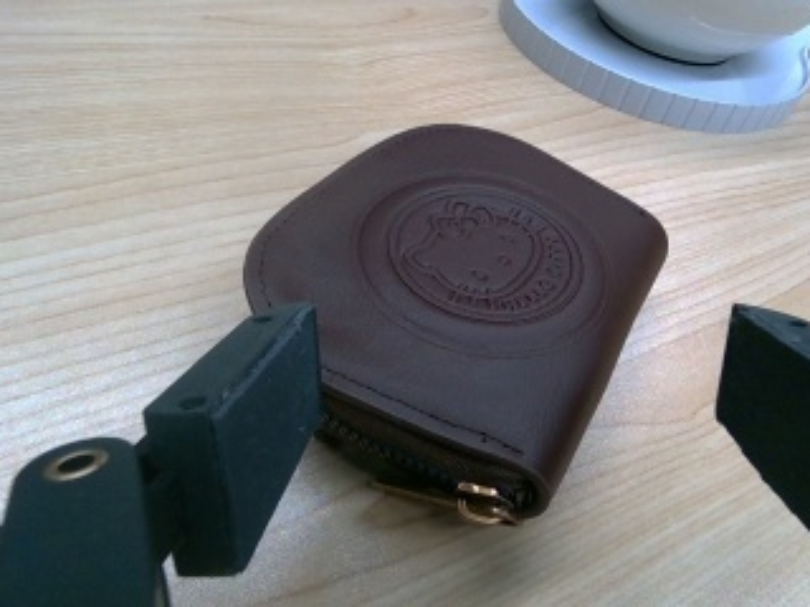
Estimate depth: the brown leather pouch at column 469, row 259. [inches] Around 5 in.
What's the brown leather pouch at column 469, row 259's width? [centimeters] Around 9 cm.
